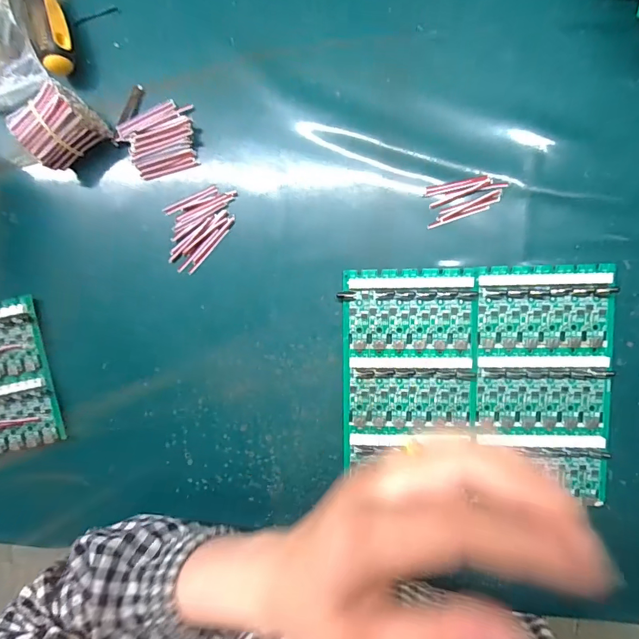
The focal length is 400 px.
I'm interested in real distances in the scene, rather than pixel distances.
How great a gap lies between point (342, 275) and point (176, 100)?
0.626ft

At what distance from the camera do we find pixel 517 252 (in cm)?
31.1

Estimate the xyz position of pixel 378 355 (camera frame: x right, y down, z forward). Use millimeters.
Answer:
(48, 30, 321)

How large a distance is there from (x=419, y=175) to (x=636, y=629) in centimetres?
130.6

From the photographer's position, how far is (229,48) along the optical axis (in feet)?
1.11

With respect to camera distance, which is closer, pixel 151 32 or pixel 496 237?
pixel 496 237

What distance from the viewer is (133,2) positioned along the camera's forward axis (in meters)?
0.34

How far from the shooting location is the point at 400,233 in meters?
0.32

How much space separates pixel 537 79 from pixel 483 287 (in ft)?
0.51

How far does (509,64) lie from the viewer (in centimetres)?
30.9

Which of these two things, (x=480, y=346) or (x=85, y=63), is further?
(x=85, y=63)

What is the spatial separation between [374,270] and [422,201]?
65 millimetres

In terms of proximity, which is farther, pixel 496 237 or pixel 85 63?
pixel 85 63

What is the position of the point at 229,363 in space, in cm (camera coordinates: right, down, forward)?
(-7.6, 3.8, 34.0)

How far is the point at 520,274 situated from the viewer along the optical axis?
1.007ft

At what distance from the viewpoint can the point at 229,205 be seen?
0.34 metres

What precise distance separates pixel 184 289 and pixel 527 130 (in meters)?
0.29

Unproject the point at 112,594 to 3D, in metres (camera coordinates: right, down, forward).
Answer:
(-0.122, 0.162, 0.228)

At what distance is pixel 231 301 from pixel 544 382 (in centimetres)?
26.1

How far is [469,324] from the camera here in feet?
1.02

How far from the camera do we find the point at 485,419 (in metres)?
0.31
